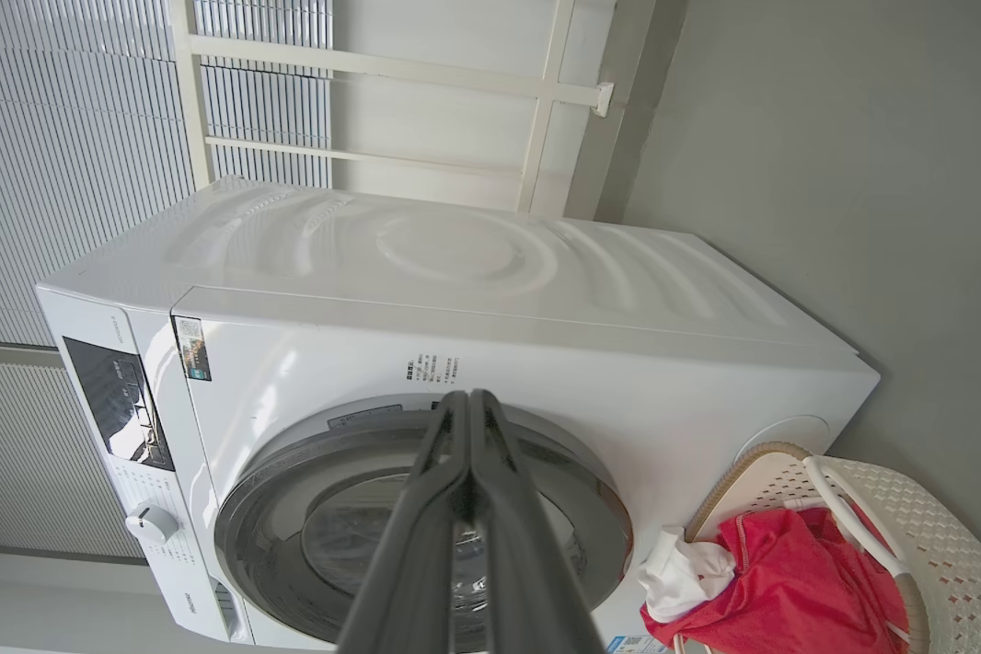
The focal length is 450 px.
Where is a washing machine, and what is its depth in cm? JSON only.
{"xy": [273, 325], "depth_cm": 40.5}
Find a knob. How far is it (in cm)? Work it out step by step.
Location: (150, 522)
Edges: (132, 511), (169, 537)
Apparent span = √((169 - 132)² + (537 - 511)²) = 45 px
Actual span ≈ 5.2 cm
Distance = focal length · actual span / apparent span = 450 · 5.2 / 45 = 52.0 cm
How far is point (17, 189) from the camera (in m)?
1.30
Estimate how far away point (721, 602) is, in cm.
50.5
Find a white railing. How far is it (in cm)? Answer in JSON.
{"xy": [551, 95], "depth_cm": 113.8}
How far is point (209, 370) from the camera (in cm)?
42.8
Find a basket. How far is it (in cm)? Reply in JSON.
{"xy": [944, 624], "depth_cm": 28.9}
